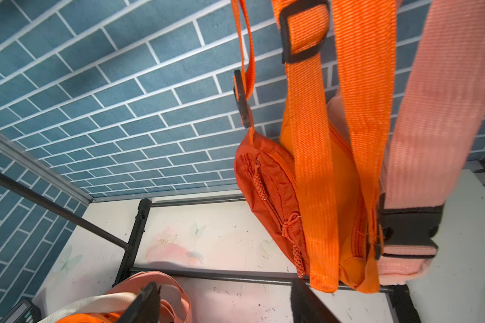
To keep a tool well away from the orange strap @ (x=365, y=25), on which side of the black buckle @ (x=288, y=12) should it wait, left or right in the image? left
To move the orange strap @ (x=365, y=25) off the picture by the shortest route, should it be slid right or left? right
